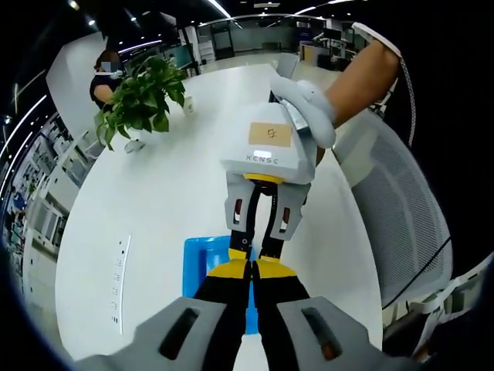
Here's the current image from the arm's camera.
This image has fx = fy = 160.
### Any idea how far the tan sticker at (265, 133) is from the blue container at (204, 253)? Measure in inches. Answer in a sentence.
The tan sticker at (265, 133) and the blue container at (204, 253) are 11 inches apart.

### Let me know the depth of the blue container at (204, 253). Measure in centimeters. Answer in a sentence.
The depth of the blue container at (204, 253) is 30 centimeters.

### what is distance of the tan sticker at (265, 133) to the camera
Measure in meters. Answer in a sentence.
The z-distance from the camera to the tan sticker at (265, 133) is 0.10 meters.

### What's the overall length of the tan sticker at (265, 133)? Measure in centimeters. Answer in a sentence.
The longest visible dimension of the tan sticker at (265, 133) is 3 centimeters.

